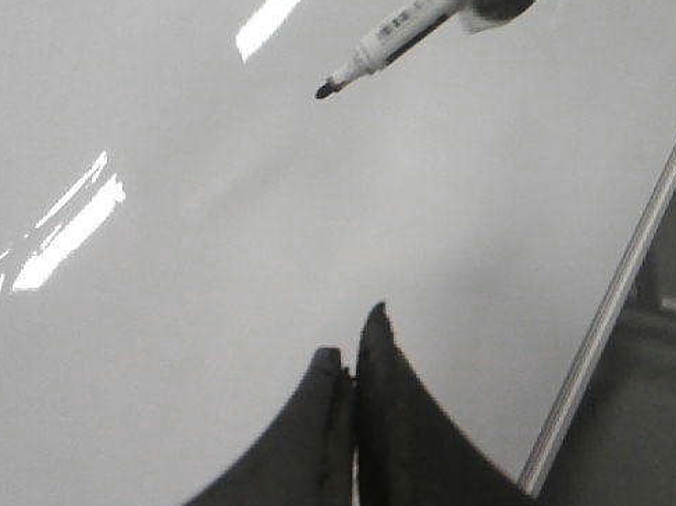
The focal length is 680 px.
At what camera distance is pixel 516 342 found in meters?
0.451

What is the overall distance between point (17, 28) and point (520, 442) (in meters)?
0.374

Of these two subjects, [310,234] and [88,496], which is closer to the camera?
[88,496]

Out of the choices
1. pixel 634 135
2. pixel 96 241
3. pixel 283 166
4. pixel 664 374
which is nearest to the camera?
pixel 96 241

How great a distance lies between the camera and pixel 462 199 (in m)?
0.448

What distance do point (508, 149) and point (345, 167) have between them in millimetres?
130

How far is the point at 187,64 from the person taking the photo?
1.243 feet

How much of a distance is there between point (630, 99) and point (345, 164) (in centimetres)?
26.9

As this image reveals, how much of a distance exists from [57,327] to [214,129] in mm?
132

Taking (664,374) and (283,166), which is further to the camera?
(664,374)

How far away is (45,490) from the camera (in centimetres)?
31.8

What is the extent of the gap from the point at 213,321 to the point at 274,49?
0.165 metres

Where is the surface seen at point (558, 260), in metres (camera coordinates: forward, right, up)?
(0.478, 0.156, -0.005)

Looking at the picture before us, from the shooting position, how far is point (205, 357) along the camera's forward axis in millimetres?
359

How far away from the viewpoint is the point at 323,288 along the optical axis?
0.395 m

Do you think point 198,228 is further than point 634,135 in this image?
No

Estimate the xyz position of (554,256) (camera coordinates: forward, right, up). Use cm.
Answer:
(47.7, 15.2, -0.2)

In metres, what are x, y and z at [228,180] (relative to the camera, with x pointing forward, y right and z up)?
(0.380, -0.060, 0.041)

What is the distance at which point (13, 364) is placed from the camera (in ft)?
1.049

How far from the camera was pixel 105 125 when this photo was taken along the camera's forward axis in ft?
1.165

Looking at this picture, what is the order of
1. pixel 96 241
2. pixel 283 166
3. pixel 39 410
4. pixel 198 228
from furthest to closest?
pixel 283 166 → pixel 198 228 → pixel 96 241 → pixel 39 410

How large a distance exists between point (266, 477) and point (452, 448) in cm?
2.3

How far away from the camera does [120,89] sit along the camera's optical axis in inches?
14.22
